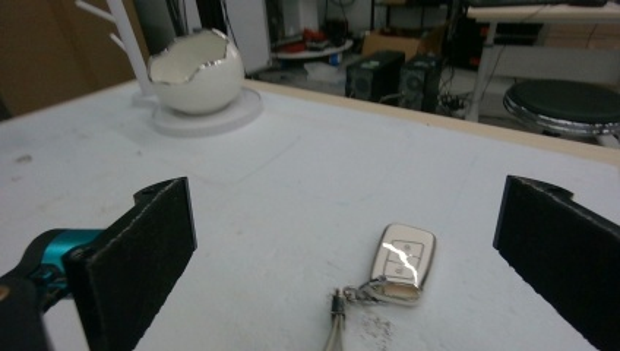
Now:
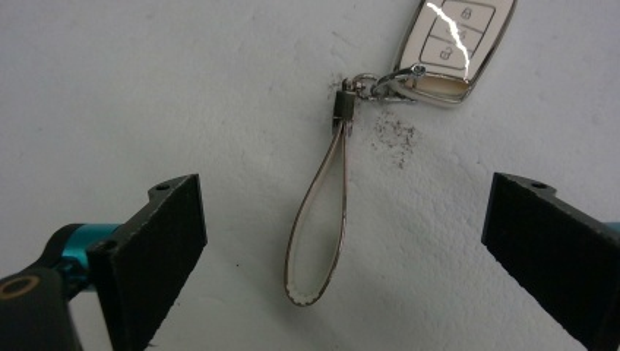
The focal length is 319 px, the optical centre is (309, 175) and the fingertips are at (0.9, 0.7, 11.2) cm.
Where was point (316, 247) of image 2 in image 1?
out of view
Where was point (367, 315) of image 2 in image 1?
out of view
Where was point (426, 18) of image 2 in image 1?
[383, 251]
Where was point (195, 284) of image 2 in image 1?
out of view
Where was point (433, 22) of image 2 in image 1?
[388, 253]
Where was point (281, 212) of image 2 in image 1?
out of view
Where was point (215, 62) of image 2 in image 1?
[248, 282]
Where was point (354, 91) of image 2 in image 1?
[344, 296]
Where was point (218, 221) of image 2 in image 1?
out of view
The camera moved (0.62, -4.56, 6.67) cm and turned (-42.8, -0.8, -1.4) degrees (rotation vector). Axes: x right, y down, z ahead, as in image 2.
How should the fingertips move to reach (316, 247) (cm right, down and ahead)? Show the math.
Same point in image 1: out of view, so can't triangulate
Depth by eye: about 13.6 cm
Right of the camera = (x - centre x) * depth / focal length = (316 - 309) * 13.6 / 319 = 0.3 cm
Down from the camera = (y - centre y) * depth / focal length = (247 - 175) * 13.6 / 319 = 3.1 cm
From the fingertips = (right, down, depth) - fingertips = (0.3, 3.1, 13.6) - (0.9, 0.7, 11.2) = (-0.6, 2.4, 2.4) cm
Is that point where the fingertips would close? no
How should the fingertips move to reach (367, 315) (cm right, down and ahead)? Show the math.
Same point in image 1: out of view, so can't triangulate
Depth by eye: about 12.9 cm
Right of the camera = (x - centre x) * depth / focal length = (367 - 309) * 12.9 / 319 = 2.3 cm
Down from the camera = (y - centre y) * depth / focal length = (315 - 175) * 12.9 / 319 = 5.7 cm
From the fingertips = (right, down, depth) - fingertips = (2.3, 5.7, 12.9) - (0.9, 0.7, 11.2) = (1.4, 5.0, 1.7) cm
Is that point where the fingertips would close? no
